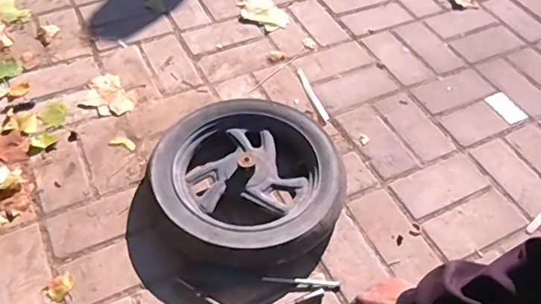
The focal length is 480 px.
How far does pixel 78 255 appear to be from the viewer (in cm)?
82.3

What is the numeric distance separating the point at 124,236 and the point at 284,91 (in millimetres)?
489

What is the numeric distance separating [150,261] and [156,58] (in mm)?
541

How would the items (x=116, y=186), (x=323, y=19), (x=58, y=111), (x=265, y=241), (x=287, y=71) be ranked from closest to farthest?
(x=265, y=241)
(x=116, y=186)
(x=58, y=111)
(x=287, y=71)
(x=323, y=19)

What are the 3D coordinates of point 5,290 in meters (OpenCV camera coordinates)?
(-0.431, 0.225, 0.780)

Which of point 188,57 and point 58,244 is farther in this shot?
point 188,57

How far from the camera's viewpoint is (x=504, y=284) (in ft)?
1.524

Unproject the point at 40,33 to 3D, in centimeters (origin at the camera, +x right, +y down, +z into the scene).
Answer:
(-57.1, -29.5, 119.1)

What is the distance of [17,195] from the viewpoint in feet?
2.930

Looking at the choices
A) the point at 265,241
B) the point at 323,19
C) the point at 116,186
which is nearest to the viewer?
the point at 265,241

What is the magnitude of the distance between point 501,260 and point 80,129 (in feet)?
2.720

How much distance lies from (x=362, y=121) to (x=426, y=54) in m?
0.307

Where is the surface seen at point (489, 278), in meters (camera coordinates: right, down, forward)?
(0.220, 0.127, 0.483)

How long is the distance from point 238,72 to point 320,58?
21.0cm

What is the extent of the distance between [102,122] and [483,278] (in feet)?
2.630

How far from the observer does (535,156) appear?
1023 mm

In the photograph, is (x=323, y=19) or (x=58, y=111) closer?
(x=58, y=111)

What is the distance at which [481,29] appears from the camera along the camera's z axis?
51.07 inches

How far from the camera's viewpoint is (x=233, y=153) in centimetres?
92.1

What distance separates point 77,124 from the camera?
101.0 centimetres

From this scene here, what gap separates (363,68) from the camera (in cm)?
117.3

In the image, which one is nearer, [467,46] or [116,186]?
[116,186]

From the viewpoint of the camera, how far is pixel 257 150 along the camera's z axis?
932 millimetres
